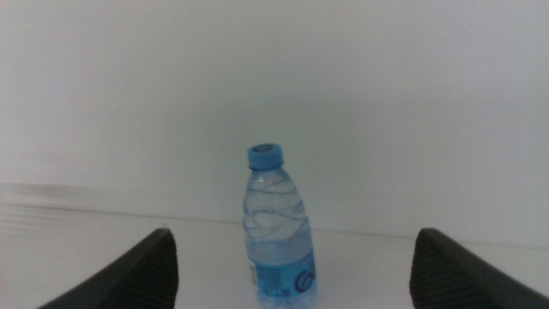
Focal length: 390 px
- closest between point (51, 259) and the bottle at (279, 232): The bottle at (279, 232)
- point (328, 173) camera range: 0.491 meters
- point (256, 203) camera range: 0.357 meters
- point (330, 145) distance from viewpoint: 0.475 meters
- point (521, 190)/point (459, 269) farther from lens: Point (521, 190)
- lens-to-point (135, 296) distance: 0.088 meters
